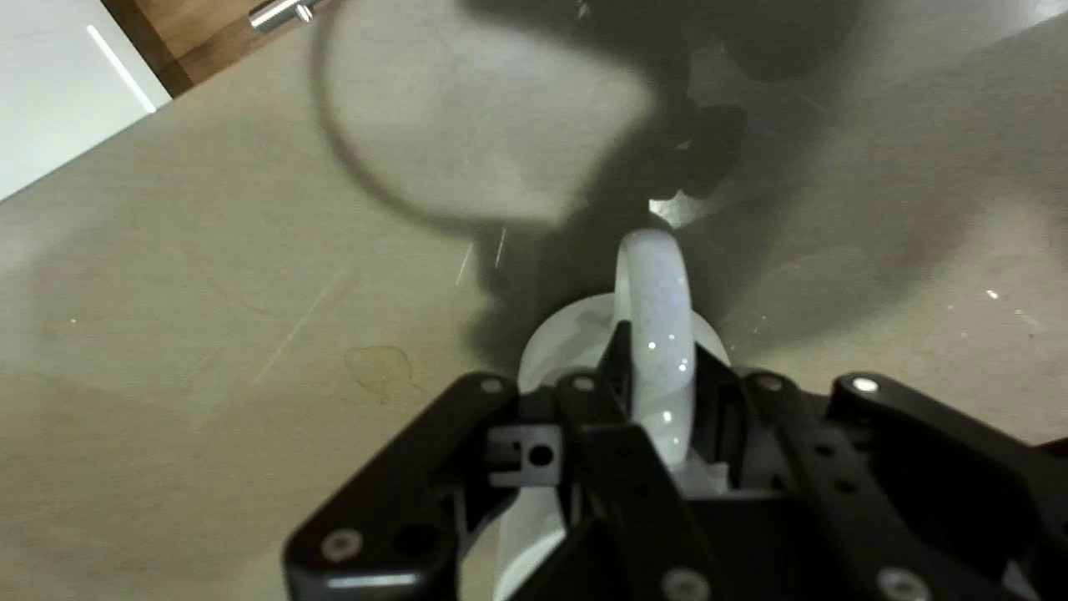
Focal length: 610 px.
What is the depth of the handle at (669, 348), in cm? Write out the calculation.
Physical size ≈ 1.5 cm
Endpoints: (631, 352), (693, 347)
Size in the image = sqrt((693 - 631)^2 + (352 - 347)^2) = 62 px
Depth = focal length * physical size / size in the image = 610 * 1.5 / 62 = 14.8 cm
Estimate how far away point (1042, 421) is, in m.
0.240
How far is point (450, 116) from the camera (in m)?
0.199
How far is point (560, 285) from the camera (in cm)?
22.5
